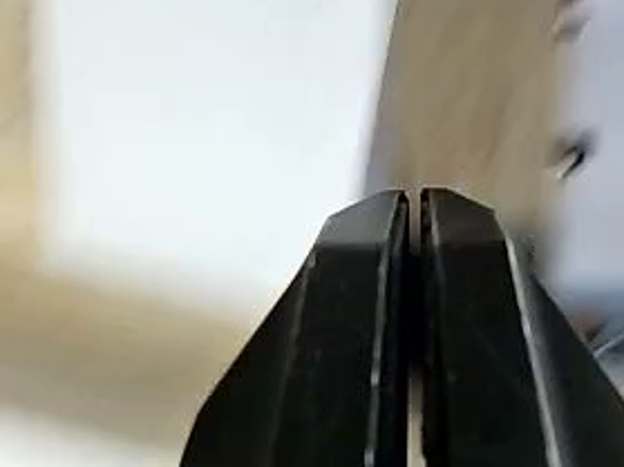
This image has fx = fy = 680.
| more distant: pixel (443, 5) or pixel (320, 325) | Pixel (443, 5). |
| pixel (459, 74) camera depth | 9.8 centimeters. |
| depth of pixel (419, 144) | 10.7 centimeters. |
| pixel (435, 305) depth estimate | 6.8 centimeters. |
